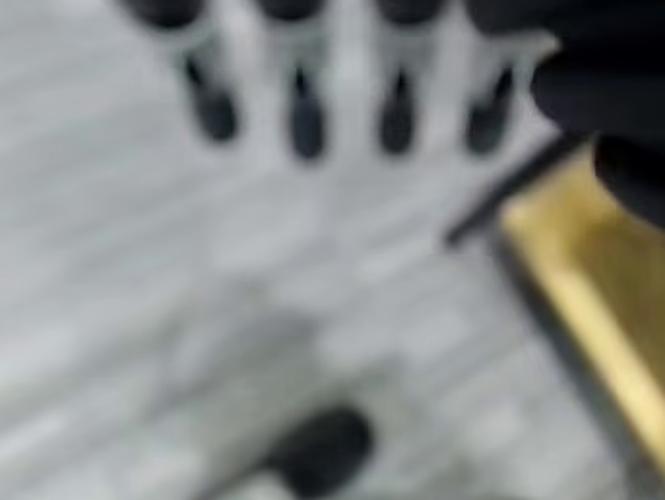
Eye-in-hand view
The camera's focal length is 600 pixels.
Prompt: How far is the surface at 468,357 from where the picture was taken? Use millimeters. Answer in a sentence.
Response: Looking through the camera, the surface at 468,357 is about 627 mm away.

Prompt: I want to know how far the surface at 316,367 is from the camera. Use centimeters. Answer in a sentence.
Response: Seen from the camera, the surface at 316,367 lies at a depth of 59.9 cm.

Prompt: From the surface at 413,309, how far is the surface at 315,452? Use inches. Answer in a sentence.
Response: Taking depth into account, the surface at 413,309 and the surface at 315,452 are 7.3 in apart.

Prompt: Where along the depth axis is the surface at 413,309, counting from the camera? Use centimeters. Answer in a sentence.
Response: The distance from the camera to the surface at 413,309 is 63.7 cm.

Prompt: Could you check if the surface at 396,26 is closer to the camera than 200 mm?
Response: Yep.

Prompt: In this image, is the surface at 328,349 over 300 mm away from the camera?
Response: Yep.

